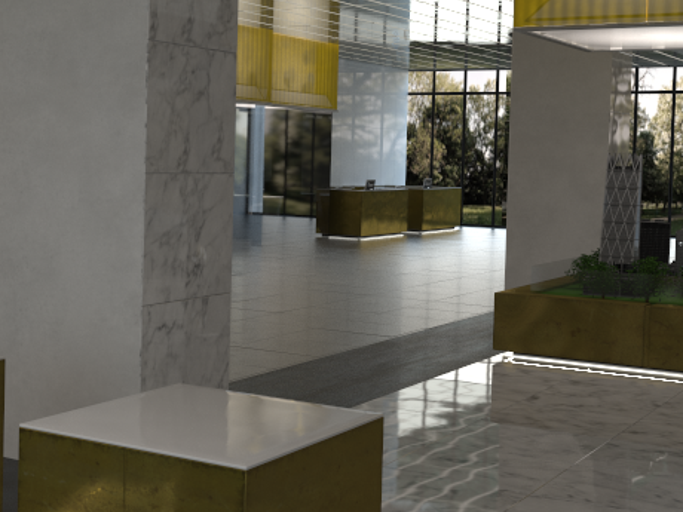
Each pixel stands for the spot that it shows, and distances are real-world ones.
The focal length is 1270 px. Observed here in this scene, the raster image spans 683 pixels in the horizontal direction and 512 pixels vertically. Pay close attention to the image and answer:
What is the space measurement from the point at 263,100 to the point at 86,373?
2496 centimetres

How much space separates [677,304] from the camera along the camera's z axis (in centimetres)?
1645

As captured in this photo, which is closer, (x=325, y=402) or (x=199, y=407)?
(x=199, y=407)

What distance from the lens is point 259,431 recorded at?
6385mm

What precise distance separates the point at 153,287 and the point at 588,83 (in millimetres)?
13831

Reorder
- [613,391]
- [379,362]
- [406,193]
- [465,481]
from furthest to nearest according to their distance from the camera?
[406,193] → [379,362] → [613,391] → [465,481]

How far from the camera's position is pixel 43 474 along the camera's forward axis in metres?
6.12

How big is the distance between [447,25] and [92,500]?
28315mm

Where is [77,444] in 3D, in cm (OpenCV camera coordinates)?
(-126, 91, 602)

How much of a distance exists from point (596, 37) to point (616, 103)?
4961 millimetres

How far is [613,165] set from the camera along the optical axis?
736 inches

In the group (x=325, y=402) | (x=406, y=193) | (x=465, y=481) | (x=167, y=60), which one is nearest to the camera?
(x=167, y=60)

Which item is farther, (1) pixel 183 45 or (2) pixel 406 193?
(2) pixel 406 193

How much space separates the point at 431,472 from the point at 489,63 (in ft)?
120

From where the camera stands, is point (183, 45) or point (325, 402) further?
point (325, 402)

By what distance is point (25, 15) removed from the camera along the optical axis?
978 cm

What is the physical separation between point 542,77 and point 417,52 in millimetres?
19734

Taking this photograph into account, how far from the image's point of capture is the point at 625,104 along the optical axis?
22774 mm

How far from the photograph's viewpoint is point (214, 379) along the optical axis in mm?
10546

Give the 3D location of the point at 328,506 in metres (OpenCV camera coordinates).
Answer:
(-0.09, 1.24, 6.46)

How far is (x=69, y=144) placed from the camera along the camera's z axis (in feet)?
31.7

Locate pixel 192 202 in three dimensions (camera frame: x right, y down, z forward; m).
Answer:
(-1.18, -0.42, 10.05)

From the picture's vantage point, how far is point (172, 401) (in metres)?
6.98
